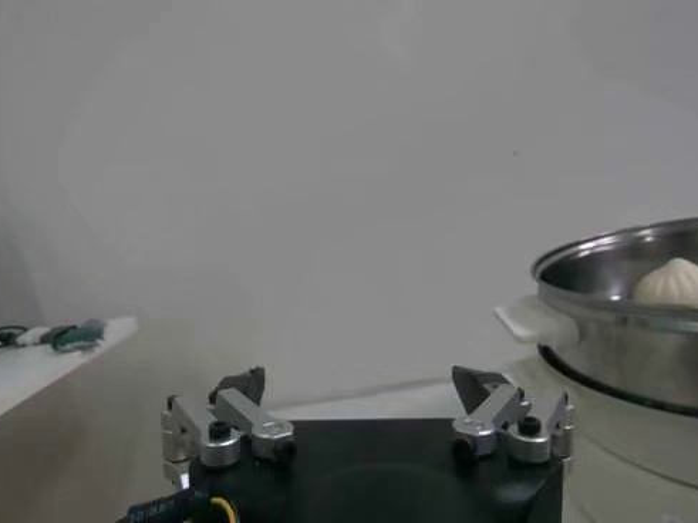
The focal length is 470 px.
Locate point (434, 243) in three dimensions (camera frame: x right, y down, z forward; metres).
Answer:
(0.127, -0.026, 0.710)

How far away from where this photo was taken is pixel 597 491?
374mm

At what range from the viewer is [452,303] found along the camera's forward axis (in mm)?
725

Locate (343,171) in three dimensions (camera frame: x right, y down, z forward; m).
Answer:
(-0.009, -0.134, 0.701)

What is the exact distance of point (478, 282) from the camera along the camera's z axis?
0.716 metres

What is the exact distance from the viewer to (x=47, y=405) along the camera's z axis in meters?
0.799

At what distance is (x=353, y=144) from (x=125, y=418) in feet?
1.982

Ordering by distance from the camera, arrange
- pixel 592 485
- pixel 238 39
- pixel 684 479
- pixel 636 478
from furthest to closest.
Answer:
pixel 238 39, pixel 592 485, pixel 636 478, pixel 684 479

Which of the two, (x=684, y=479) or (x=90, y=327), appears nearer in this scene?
(x=684, y=479)

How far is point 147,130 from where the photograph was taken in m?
0.712

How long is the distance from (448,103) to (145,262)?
20.76 inches

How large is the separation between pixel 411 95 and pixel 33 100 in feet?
1.929

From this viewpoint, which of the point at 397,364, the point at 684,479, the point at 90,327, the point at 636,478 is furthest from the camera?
the point at 397,364

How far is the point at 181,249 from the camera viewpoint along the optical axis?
73.9 centimetres

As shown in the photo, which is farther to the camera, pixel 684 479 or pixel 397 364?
pixel 397 364

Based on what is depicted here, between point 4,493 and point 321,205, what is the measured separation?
0.798 meters

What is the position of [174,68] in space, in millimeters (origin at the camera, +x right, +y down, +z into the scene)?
(-262, -288, 694)

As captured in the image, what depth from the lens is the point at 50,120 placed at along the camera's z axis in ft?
2.368

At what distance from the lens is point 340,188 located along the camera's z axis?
705mm

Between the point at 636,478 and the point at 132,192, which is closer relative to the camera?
the point at 636,478

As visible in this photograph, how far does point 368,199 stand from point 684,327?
1.538 ft

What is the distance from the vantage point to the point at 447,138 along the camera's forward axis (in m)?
0.682

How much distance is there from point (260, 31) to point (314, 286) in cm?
38.2
